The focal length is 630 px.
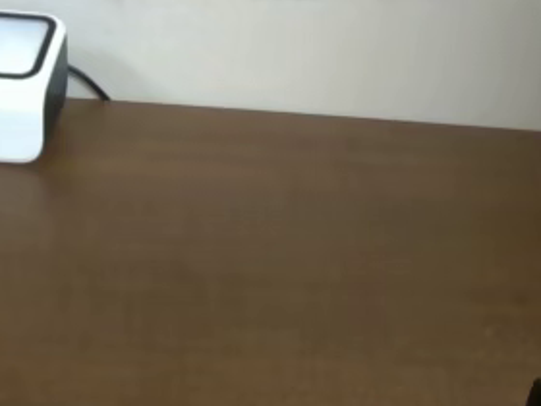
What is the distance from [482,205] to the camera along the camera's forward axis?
0.517m

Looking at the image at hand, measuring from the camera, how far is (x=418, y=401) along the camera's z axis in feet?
1.085

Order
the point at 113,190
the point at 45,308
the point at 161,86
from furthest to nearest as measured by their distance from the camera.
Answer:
the point at 161,86 > the point at 113,190 > the point at 45,308

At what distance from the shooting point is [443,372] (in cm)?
35.1

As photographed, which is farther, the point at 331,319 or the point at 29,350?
the point at 331,319

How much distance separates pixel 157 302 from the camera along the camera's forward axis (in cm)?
36.8

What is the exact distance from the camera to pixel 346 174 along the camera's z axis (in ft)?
1.761

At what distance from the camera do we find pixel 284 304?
381 mm

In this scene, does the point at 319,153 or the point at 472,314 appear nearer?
the point at 472,314

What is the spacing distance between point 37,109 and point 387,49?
337 mm

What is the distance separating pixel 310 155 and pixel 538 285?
0.214 metres

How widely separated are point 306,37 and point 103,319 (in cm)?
36.3

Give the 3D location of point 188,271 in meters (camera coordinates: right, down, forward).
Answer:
(-0.053, 0.043, 0.397)

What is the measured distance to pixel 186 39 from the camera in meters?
0.594

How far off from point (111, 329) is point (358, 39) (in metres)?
0.390

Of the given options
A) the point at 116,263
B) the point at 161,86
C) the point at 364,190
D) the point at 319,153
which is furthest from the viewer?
the point at 161,86

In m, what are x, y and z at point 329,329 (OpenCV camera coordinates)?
(0.033, 0.072, 0.368)

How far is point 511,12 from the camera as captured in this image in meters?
0.607

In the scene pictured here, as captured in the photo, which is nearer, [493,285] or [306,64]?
[493,285]

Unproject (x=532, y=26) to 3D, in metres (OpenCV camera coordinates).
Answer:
(0.250, -0.170, 0.616)

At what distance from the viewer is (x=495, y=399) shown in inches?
13.32

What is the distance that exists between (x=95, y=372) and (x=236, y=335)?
80mm

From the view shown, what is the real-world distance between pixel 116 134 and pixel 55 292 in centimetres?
22.2
